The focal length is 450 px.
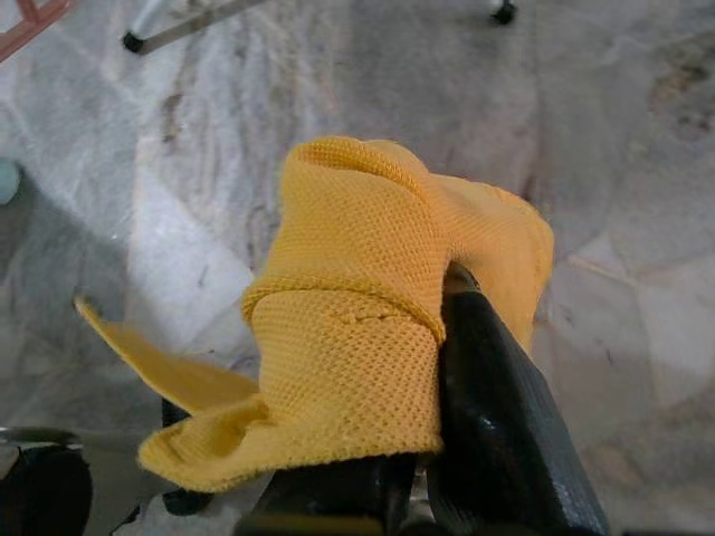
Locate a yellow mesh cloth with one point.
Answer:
(359,312)

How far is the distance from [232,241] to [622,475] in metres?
0.672

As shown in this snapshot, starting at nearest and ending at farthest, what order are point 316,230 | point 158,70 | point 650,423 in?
point 316,230, point 650,423, point 158,70

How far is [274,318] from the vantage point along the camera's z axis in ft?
0.214

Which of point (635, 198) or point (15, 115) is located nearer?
point (635, 198)

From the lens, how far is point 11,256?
74.5cm

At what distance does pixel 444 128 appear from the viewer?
70.6cm

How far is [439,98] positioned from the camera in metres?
0.712

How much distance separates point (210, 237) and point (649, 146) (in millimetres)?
696

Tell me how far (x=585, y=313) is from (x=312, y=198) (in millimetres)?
690

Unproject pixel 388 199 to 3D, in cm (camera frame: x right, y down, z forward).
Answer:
(0.5, -1.0, 7.0)

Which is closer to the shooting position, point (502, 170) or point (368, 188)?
point (368, 188)

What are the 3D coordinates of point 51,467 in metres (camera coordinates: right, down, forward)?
(-0.251, 0.168, 0.366)

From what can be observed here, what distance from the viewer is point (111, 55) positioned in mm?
775

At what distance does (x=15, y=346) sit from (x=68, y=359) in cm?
9.7

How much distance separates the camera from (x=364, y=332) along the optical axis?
5.8cm

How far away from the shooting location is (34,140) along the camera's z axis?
2.522ft

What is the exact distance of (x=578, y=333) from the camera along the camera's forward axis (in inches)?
26.02
